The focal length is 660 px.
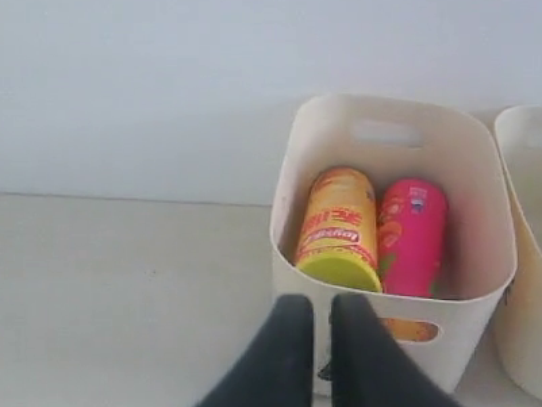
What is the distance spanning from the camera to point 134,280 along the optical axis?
62.7cm

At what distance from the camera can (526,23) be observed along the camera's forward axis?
21.83 inches

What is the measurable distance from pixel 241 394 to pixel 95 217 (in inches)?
24.90

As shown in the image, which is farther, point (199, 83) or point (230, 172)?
point (230, 172)

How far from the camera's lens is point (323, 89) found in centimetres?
61.3

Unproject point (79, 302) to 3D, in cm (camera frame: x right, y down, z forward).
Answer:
(-16.8, 8.6, 60.7)

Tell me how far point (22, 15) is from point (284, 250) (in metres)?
0.297

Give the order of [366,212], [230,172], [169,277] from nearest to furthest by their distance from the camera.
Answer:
[366,212] < [169,277] < [230,172]

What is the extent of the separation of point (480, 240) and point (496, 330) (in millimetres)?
85

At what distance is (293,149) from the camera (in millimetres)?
579

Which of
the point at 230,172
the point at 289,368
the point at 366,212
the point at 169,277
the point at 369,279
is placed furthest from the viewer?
the point at 230,172

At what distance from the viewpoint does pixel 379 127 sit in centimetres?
63.9

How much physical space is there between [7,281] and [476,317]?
413mm

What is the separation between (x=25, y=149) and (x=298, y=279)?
14.25 inches

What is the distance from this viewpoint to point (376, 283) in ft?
1.559

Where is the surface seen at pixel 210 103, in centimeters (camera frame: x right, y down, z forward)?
(-5.7, -9.4, 62.7)

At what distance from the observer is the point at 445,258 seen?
0.635 metres

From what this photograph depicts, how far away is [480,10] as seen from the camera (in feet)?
1.797

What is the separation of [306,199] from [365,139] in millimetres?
84

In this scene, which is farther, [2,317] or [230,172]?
[230,172]

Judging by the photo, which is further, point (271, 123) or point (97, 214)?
point (97, 214)

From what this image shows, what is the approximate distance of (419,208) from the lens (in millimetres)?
608

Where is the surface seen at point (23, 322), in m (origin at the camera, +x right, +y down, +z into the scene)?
(-0.208, 0.100, 0.589)
